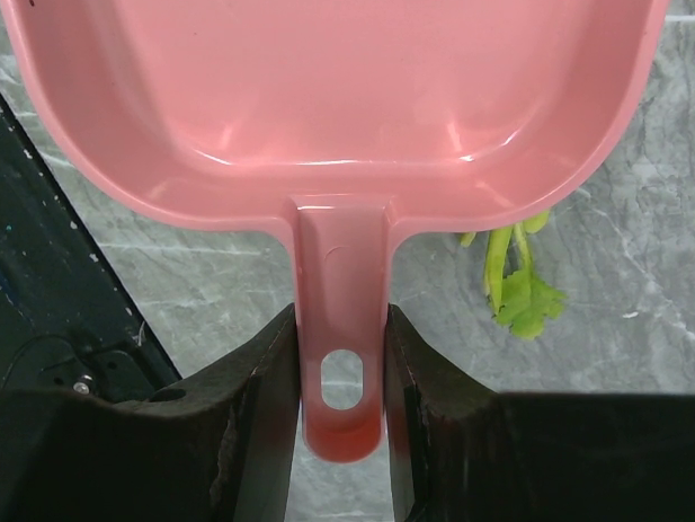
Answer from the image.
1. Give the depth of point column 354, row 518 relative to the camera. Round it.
Close to 34 cm.
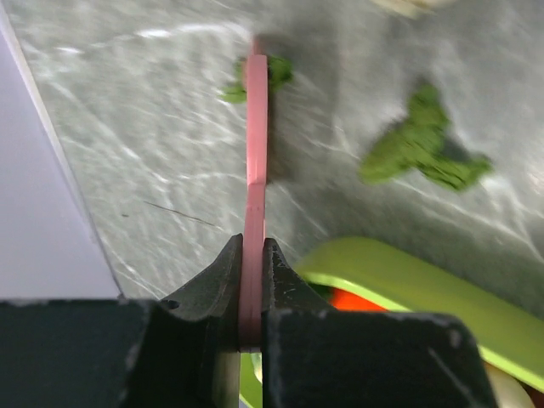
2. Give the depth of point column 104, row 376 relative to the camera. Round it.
Close to 3 cm.
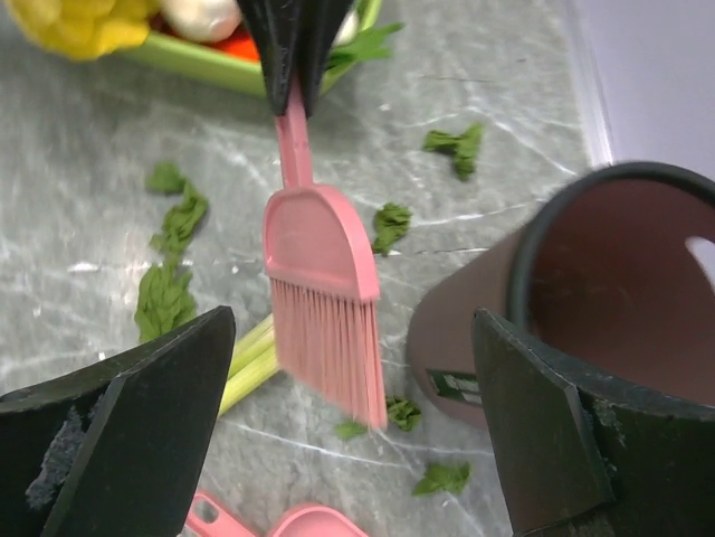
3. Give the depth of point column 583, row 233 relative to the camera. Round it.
Close to 33 cm.
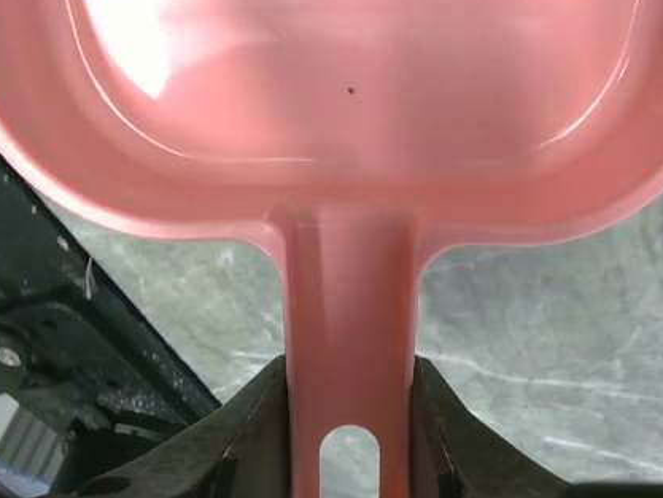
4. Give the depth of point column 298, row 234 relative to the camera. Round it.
Close to 12 cm.
